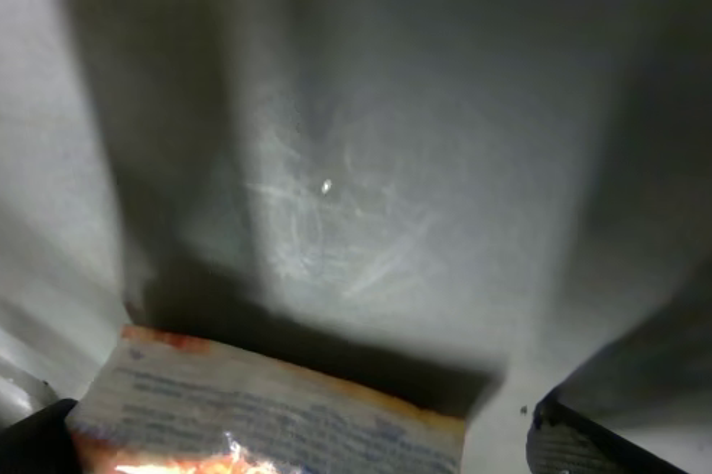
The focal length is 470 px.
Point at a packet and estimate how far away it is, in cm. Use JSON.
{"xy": [220, 434], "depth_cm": 8.3}
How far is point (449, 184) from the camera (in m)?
0.067
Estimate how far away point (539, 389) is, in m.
0.088
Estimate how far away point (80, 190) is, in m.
0.084
